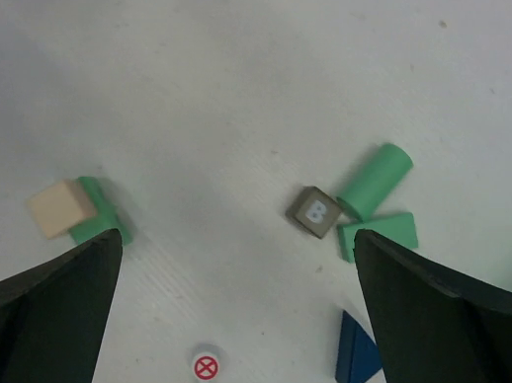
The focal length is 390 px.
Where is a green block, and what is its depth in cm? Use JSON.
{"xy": [397, 228], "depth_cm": 30.6}
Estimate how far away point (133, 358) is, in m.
0.30
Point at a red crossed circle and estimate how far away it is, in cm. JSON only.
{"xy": [207, 366], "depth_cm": 29.2}
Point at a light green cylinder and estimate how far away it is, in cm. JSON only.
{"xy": [388, 166], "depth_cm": 29.6}
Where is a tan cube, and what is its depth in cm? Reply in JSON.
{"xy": [63, 205], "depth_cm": 24.8}
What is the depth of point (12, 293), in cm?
8.5
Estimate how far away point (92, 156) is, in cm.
30.9
